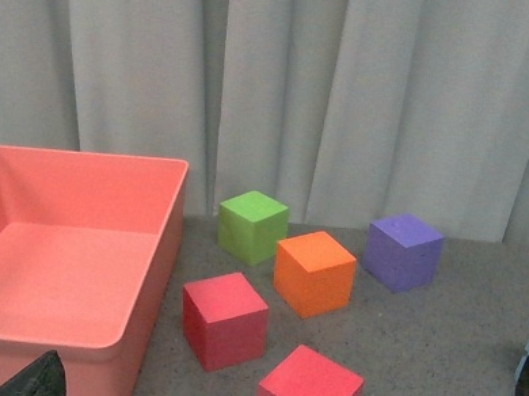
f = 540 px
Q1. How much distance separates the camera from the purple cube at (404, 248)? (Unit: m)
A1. about 0.576 meters

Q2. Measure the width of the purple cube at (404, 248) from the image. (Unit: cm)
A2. about 7.9 centimeters

